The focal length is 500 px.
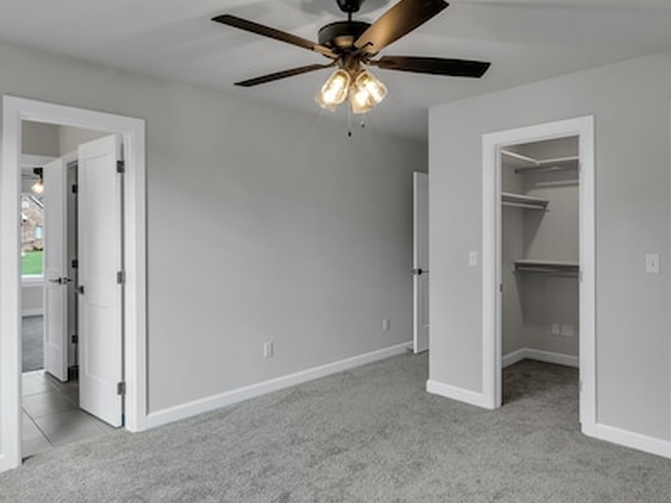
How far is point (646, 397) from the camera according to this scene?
3114 millimetres

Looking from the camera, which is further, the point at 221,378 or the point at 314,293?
the point at 314,293

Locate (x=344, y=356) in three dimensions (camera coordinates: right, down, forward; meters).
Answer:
(0.10, 1.04, 4.97)

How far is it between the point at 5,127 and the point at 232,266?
179 cm

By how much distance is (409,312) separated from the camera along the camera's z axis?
576 cm

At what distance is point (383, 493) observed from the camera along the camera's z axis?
8.65 feet

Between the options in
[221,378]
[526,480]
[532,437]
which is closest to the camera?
[526,480]

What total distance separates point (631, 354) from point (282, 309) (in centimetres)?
266

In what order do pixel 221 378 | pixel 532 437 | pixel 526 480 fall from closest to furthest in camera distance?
pixel 526 480 → pixel 532 437 → pixel 221 378

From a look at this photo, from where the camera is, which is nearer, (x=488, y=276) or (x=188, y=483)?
(x=188, y=483)

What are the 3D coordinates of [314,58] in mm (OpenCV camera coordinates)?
(-131, -1208, 3073)

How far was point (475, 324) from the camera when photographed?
399 centimetres

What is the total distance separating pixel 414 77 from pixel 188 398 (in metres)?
2.87

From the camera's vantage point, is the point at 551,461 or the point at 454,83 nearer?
the point at 551,461

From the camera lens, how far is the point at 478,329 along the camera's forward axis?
3.97m

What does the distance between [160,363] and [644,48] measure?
377 centimetres

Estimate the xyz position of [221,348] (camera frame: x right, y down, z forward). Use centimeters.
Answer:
(-90, 76, 396)

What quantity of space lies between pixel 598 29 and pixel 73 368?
5262mm

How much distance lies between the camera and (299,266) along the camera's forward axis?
4.54m

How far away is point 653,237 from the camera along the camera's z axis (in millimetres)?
3055

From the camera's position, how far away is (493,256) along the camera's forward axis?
3.87m

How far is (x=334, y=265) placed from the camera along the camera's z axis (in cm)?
486

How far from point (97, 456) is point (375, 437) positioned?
174cm
